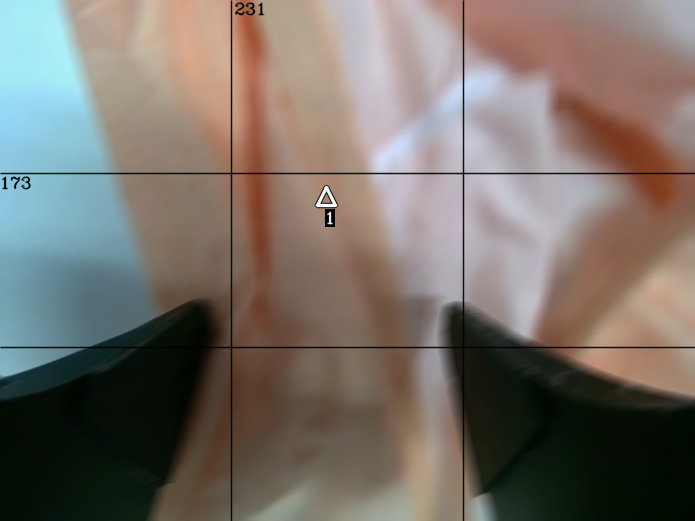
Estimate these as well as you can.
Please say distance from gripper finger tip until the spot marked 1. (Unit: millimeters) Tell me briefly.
Around 43 millimeters to the spot marked 1.
